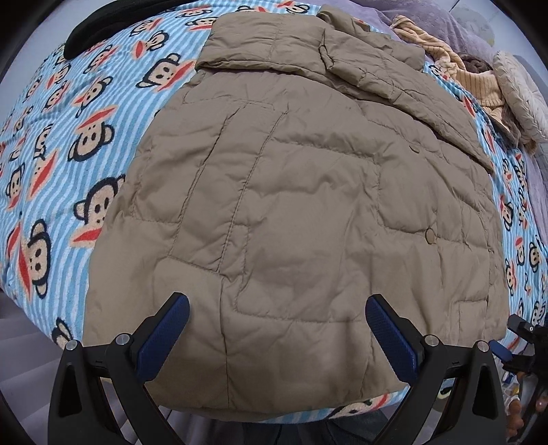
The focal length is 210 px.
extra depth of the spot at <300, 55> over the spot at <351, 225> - 3.8 centimetres
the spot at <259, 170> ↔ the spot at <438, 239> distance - 18.6 centimetres
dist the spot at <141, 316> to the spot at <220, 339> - 5.5 centimetres
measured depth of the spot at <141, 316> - 11.0 centimetres
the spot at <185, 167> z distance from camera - 14.2 centimetres
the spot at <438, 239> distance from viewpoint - 17.0 centimetres
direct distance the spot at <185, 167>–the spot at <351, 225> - 13.0 centimetres
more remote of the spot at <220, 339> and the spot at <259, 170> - the spot at <259, 170>
